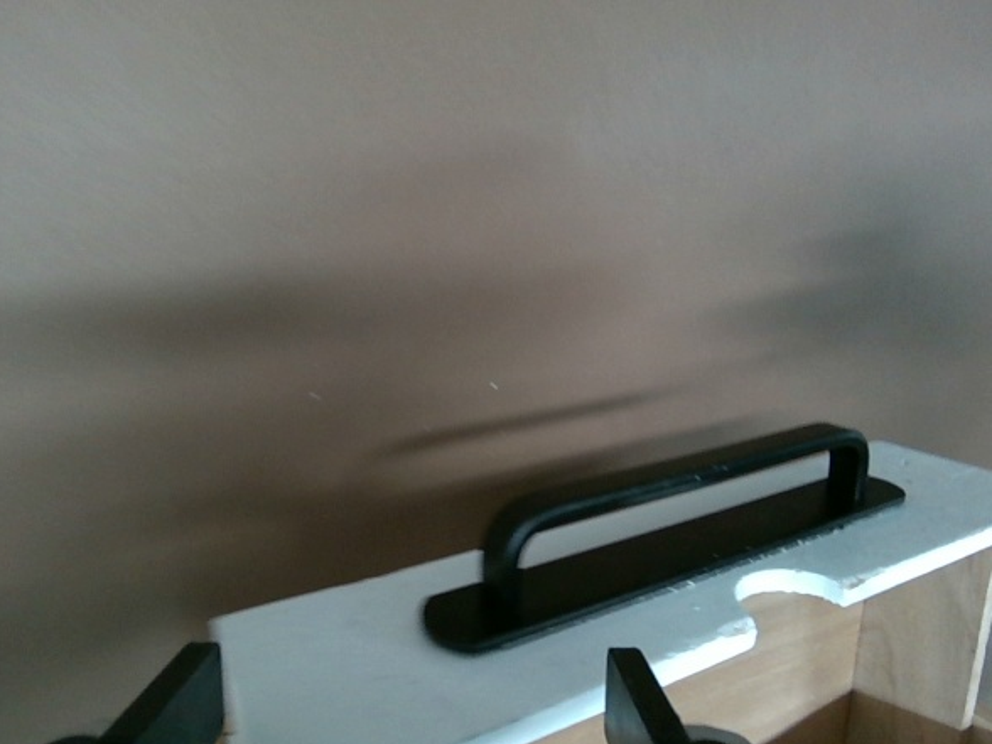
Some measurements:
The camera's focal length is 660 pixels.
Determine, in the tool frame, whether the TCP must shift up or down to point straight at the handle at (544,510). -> Go up.
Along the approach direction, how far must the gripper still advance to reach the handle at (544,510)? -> 6.3 centimeters forward.
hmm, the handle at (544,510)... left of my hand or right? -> From what I can see, right.
